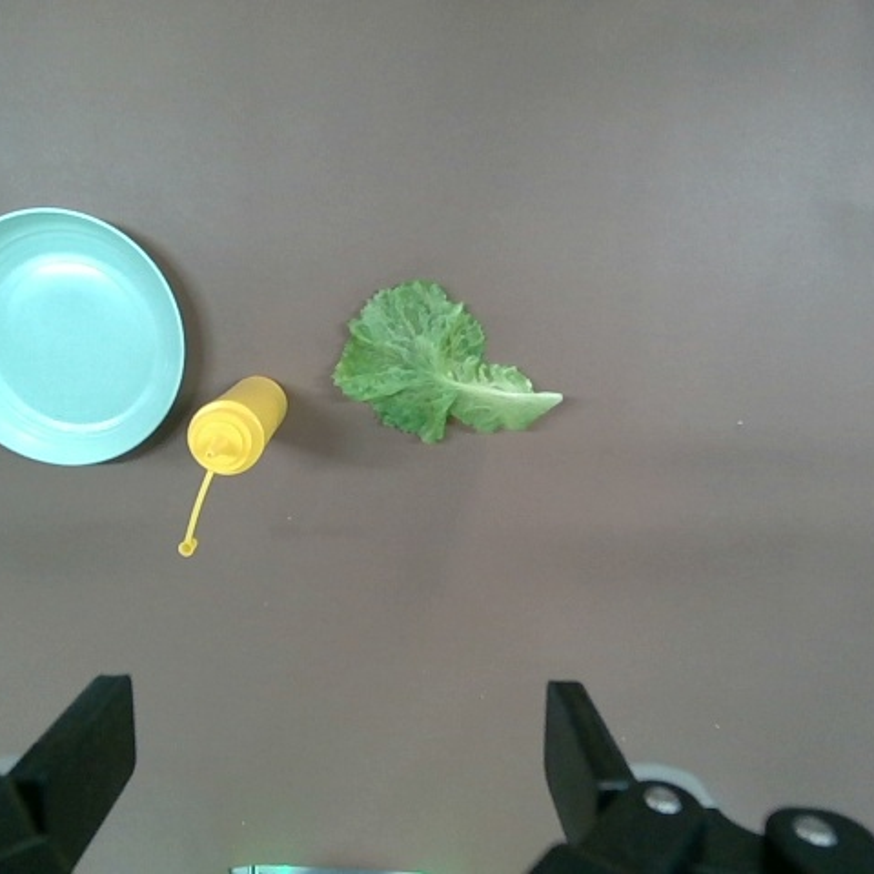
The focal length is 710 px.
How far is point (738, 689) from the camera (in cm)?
62.8
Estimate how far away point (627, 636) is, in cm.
61.9
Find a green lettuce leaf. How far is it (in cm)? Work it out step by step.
Position in the image: (414, 363)
Edges: (361, 311), (492, 430)
Apparent size = sqrt((492 - 361)^2 + (430 - 311)^2) = 177 px
Physical size ≈ 14.0 cm
Depth = focal length * physical size / apparent size = 710 * 14.0 / 177 = 56.2 cm
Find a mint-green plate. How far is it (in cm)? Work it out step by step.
Position in the image: (53, 317)
Edges: (58, 210), (58, 463)
Apparent size = 463 - 210 = 253 px
Physical size ≈ 19.8 cm
Depth = focal length * physical size / apparent size = 710 * 19.8 / 253 = 55.6 cm
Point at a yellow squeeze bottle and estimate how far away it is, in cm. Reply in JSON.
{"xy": [232, 428], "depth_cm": 42.9}
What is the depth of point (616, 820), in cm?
10.1
